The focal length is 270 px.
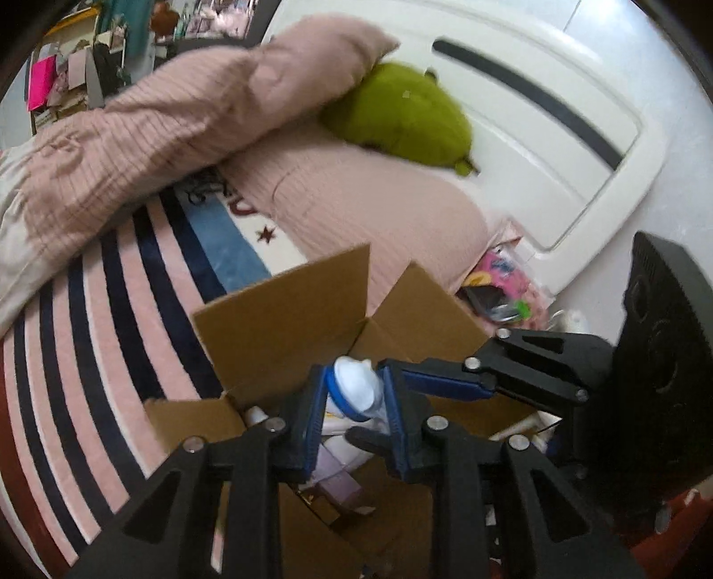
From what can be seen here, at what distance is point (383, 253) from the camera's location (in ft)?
1.107

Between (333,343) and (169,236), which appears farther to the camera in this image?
(169,236)

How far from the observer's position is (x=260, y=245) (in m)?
0.381

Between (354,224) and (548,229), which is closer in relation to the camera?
(354,224)

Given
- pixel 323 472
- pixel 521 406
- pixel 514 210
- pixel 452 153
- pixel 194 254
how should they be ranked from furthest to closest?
pixel 514 210
pixel 452 153
pixel 194 254
pixel 323 472
pixel 521 406

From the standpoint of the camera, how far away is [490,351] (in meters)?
0.123

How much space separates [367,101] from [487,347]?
51.1 centimetres

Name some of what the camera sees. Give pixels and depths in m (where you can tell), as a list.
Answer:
- pink pillow (379,209): 0.365 m
- white headboard (557,147): 0.389 m
- cardboard box (285,330): 0.171 m
- lilac bottle (339,481): 0.197 m
- green plush (401,116): 0.423 m
- striped blanket (103,321)

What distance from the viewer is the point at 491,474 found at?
0.204 ft

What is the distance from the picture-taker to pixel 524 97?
0.383 meters

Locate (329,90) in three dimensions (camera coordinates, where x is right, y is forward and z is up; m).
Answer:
(-0.045, 0.372, 0.371)

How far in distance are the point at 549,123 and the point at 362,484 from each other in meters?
0.707

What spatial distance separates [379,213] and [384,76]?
337 millimetres

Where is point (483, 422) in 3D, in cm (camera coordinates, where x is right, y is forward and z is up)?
(9.4, 17.2, -8.9)

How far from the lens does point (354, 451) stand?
230 millimetres

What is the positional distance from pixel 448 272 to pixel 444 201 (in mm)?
135

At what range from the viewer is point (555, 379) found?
0.331 ft

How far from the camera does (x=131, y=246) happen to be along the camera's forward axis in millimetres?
306
